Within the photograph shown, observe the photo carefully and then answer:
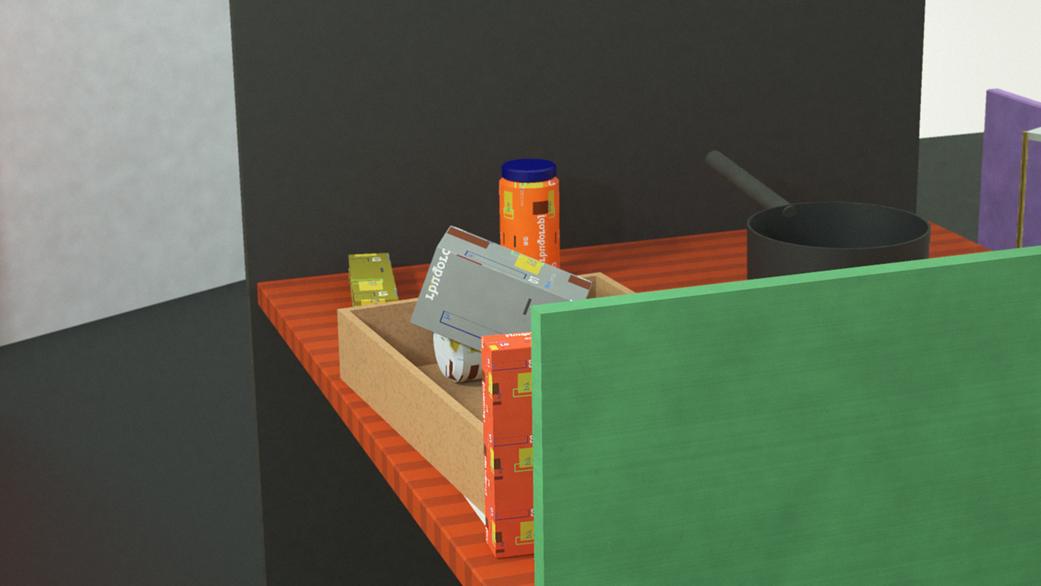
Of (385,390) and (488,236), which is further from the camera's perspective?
(488,236)

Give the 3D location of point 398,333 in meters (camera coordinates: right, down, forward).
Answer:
(-0.127, 0.042, 2.024)

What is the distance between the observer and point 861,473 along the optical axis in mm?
1426

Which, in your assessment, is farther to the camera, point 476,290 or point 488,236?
point 488,236

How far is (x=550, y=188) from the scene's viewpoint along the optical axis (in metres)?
2.27

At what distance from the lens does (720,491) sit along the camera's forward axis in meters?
1.39

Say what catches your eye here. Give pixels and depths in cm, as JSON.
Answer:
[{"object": "jar", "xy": [530, 209], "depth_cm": 226.8}]

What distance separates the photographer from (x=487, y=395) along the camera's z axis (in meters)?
1.57

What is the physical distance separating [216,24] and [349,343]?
3516 mm

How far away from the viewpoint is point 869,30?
253.8cm

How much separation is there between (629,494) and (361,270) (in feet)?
3.15

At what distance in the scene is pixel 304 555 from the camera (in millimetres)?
2480

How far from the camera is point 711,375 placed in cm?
136.2

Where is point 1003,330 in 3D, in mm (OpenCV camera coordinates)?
(356, 28, 1432)

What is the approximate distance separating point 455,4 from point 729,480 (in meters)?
1.09

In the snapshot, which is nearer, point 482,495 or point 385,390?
point 482,495

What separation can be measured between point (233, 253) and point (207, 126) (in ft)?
1.25

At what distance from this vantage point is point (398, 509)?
8.222ft
